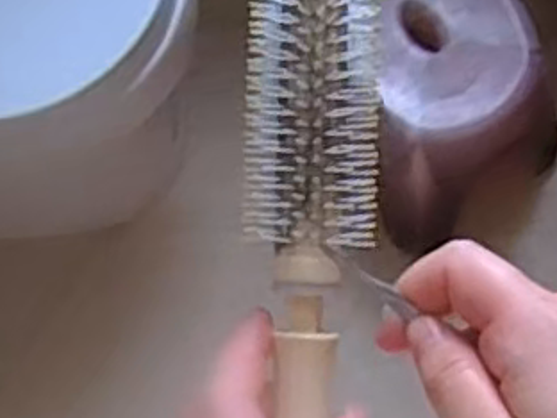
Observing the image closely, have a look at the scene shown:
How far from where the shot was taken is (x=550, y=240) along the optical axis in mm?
1305

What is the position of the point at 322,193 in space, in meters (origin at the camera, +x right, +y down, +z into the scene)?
(0.013, -0.004, 0.316)

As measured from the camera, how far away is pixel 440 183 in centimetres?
115.1

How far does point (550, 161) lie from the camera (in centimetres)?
128.7

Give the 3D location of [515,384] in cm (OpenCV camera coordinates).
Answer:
(6.1, 4.6, 26.9)

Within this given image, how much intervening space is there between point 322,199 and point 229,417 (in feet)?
0.226

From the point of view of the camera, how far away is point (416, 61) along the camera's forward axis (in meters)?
1.118

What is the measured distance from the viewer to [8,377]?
1.351 metres

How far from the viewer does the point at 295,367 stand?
0.317 meters

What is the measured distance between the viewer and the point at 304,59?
0.316m

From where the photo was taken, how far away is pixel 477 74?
109.7 centimetres

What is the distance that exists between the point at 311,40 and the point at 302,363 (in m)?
0.096

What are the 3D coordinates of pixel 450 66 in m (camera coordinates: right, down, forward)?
(0.181, -0.148, 1.107)

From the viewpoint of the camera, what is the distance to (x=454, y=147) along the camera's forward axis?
3.575 feet

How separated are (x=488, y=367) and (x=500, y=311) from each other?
1.5 cm
